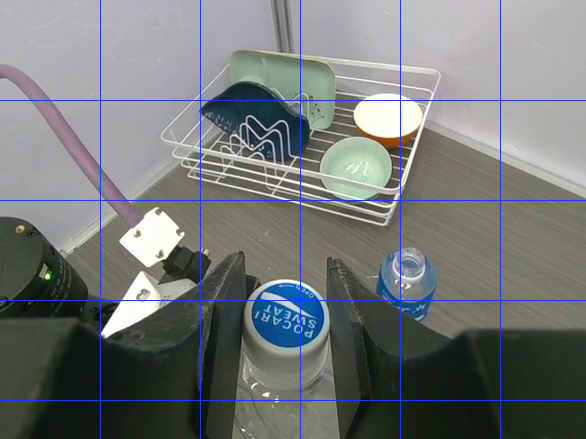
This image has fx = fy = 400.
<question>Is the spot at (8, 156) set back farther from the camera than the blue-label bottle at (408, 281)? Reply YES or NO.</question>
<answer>YES</answer>
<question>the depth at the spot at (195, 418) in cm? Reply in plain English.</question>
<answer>7.1 centimeters.</answer>
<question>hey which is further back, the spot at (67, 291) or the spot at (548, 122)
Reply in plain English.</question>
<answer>The farther one is the spot at (548, 122).</answer>
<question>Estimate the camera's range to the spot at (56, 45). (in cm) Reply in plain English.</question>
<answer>I'd estimate 57.1 centimeters.</answer>
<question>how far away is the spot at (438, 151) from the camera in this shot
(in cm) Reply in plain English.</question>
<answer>Roughly 73.5 centimeters from the viewpoint.</answer>
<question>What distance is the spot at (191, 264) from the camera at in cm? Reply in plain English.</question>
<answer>The camera is 17.9 centimeters from the spot at (191, 264).</answer>
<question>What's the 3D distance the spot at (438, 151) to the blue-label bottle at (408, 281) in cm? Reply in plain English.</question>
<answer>Best guess: 42.0 centimeters.</answer>
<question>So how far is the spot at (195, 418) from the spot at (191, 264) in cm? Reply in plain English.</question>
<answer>Around 11.3 centimeters, point to point.</answer>
